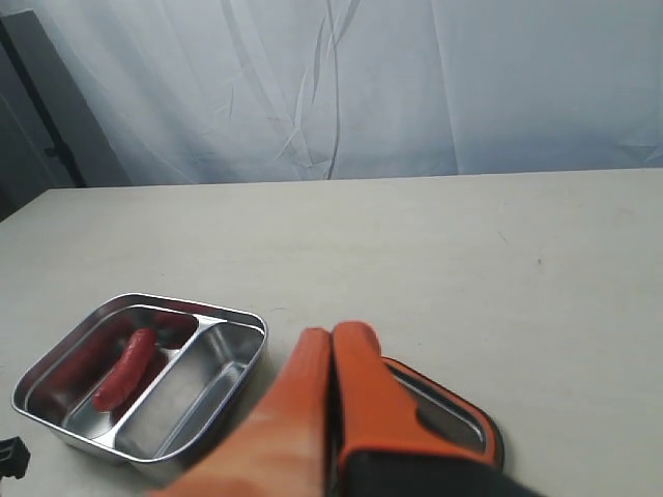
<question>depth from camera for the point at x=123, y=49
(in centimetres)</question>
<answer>83.4 cm</answer>
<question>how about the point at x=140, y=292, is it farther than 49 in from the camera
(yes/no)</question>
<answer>No</answer>
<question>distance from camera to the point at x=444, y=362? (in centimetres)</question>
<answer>44.6 cm</answer>
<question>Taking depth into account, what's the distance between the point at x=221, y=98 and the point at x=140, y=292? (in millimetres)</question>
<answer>345 mm</answer>
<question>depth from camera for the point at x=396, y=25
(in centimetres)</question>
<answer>67.5 cm</answer>
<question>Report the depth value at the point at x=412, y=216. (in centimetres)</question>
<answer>65.7 cm</answer>
